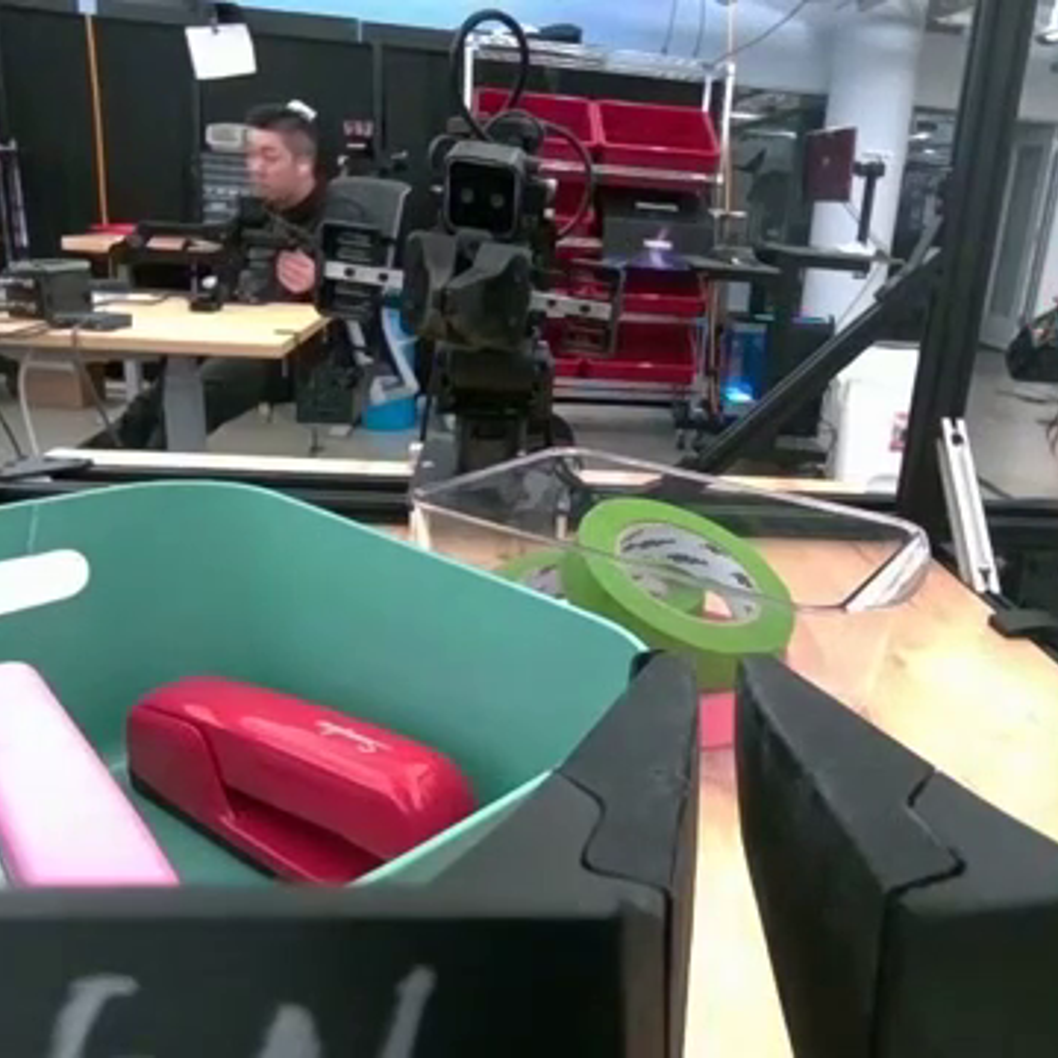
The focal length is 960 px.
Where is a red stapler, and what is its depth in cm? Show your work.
Location: (315, 792)
Edges: (261, 865), (322, 706)
Apparent span = sqrt((322 - 261)**2 + (865 - 706)**2) = 170 px
Actual span ~ 6.2 cm
Depth = focal length * actual span / apparent span = 960 * 6.2 / 170 = 35.0 cm
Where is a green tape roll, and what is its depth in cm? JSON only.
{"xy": [642, 530], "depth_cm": 51.2}
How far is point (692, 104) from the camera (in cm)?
457.1
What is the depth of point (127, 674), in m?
0.41
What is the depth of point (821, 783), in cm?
7.5
